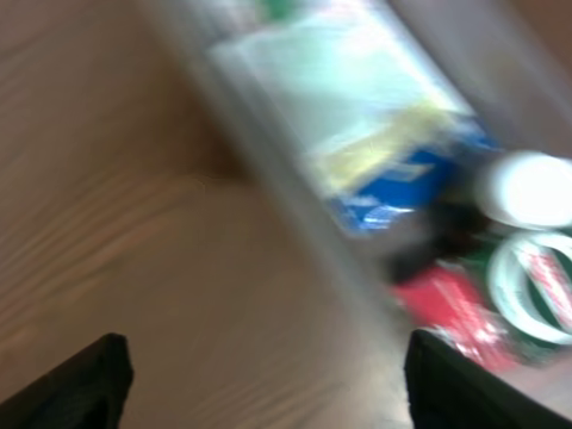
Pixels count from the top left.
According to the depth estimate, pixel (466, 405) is 7.1 cm from the camera.
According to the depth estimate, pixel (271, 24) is 27.7 cm from the camera.
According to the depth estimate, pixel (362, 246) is 29.4 cm from the camera.
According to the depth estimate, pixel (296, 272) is 29.9 cm from the camera.
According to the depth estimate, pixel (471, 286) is 24.9 cm from the camera.
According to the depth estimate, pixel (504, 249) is 24.4 cm from the camera.
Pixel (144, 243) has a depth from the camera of 32.0 cm.
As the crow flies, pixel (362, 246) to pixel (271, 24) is 17.4 cm.
